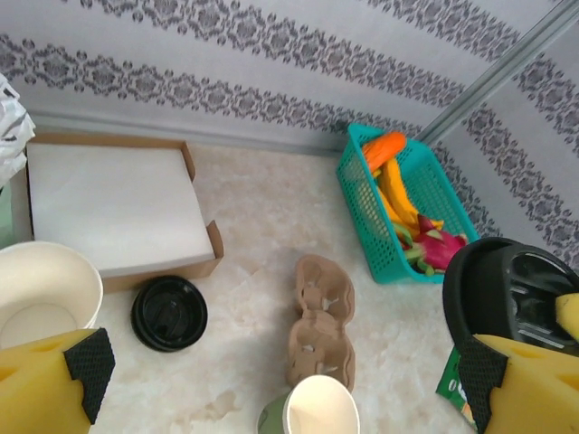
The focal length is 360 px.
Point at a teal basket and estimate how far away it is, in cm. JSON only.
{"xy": [431, 192], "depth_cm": 81.8}
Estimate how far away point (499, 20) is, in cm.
66.6
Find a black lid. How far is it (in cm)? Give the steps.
Pixel: (169, 307)
Edges: (131, 313), (206, 313)
Size in the image = 206 - 131 = 75 px
True size ≈ 9.0 cm
Depth = focal length × true size / size in the image = 360 × 9.0 / 75 = 43.2 cm
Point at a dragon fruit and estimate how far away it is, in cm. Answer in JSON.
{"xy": [432, 248], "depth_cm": 65.5}
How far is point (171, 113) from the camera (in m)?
0.618
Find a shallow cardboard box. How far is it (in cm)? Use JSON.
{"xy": [23, 217], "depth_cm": 40.7}
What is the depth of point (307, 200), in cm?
70.0
